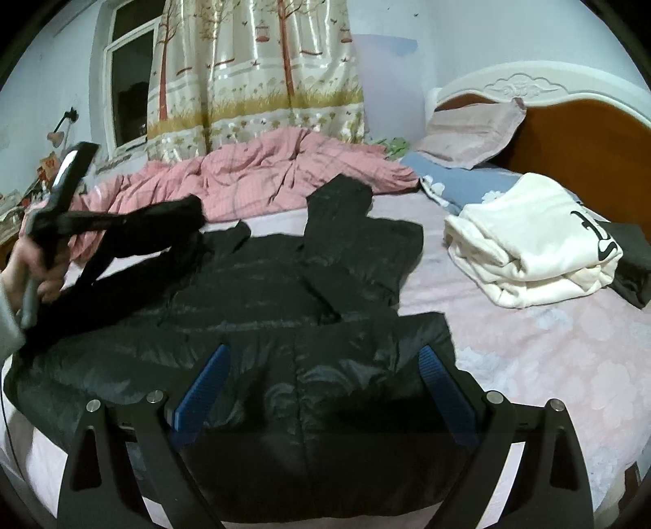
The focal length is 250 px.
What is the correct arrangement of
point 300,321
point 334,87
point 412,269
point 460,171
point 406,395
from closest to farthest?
point 406,395 → point 300,321 → point 412,269 → point 460,171 → point 334,87

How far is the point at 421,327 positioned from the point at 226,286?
9.72 inches

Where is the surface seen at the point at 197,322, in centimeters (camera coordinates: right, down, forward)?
(-14.0, 5.2, 24.6)

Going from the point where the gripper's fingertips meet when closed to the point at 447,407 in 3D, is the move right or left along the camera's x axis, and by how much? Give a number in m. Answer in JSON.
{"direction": "right", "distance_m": 0.045}

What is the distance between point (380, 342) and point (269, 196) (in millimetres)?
522

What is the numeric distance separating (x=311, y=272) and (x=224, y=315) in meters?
0.108

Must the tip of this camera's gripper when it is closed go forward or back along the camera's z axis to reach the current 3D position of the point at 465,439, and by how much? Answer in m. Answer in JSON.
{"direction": "back", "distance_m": 0.076}

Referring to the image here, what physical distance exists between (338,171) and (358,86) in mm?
885

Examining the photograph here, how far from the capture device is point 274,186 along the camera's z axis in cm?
61.1

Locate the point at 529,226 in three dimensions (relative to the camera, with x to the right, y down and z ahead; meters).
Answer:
(0.293, -0.068, 0.264)

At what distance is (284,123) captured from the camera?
1.085 m

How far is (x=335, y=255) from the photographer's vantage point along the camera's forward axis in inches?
11.82

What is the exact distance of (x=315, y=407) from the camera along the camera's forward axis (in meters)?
0.123

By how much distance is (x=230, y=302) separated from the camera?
27.3cm

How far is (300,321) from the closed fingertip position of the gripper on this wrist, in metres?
0.115

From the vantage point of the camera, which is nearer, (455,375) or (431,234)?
(455,375)

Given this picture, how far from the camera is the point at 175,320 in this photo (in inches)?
9.91

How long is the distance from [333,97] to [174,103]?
83.3cm

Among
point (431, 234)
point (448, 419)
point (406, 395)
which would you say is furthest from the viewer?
point (431, 234)

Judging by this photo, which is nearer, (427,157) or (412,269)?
(412,269)

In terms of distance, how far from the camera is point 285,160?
2.407 feet

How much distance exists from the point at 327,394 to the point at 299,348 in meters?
0.040

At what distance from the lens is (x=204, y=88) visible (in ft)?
3.057

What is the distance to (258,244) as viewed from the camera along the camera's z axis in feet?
1.305

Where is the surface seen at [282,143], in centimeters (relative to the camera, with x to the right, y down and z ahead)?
(-14.9, -46.0, 78.5)

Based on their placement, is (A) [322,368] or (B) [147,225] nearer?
(A) [322,368]

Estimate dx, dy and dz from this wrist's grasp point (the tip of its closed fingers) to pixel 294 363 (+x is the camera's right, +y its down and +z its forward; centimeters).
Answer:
(-2.0, 1.9, 1.9)
